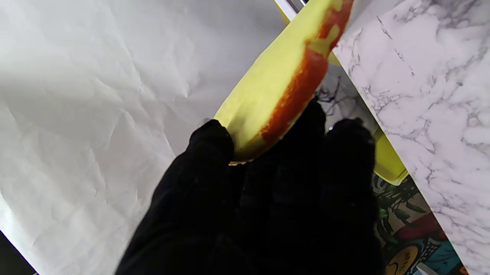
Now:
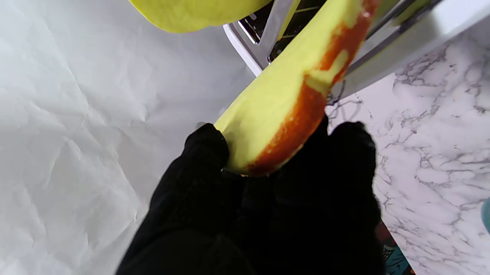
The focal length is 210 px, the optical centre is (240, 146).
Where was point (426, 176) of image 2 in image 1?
[474, 137]
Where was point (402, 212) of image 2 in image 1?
[447, 185]
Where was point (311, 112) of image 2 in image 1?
moved
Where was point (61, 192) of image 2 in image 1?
[117, 154]
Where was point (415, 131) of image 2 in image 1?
[461, 83]
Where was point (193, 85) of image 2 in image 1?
[231, 63]
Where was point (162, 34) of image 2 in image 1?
[205, 14]
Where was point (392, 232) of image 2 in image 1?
[436, 213]
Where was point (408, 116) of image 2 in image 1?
[453, 66]
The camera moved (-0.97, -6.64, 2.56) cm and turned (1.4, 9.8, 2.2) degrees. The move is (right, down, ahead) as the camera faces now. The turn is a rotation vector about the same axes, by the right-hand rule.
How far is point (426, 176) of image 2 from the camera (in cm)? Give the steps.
Same point in image 1: (474, 137)
Lens distortion: too large to triangulate
Estimated depth ≈ 33.3 cm
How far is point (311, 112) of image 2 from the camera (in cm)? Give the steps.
Same point in image 1: it moved, so can't triangulate
Estimated depth ≈ 8.9 cm
